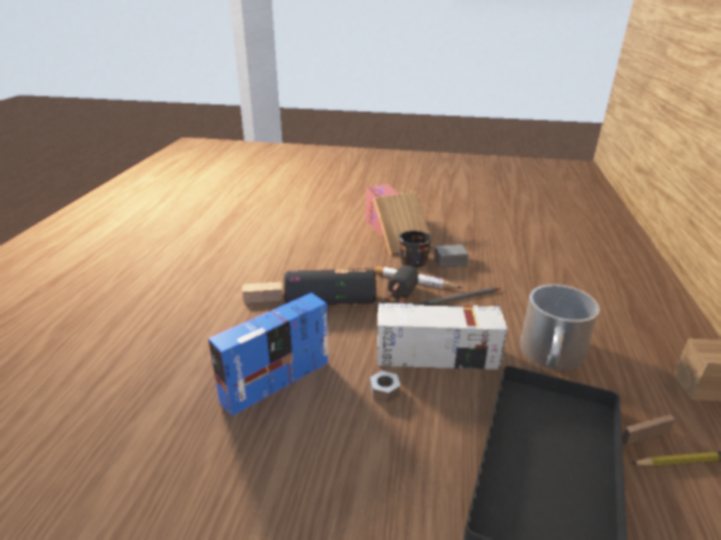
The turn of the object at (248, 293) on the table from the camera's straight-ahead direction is 82°.
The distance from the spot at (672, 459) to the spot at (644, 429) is 3.6 cm.
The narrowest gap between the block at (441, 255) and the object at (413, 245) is 1.1 cm.
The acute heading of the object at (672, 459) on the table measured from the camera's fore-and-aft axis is 84°.
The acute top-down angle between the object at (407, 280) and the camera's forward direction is 24°.
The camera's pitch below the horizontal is 30°.
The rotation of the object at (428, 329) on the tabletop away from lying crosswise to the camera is 2°.
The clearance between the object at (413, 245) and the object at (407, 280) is 5.1 cm.
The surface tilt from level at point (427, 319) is 2°.
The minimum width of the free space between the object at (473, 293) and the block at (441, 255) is 8.0 cm.
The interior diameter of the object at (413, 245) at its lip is 5.0 cm.
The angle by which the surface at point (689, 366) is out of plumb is 0°.
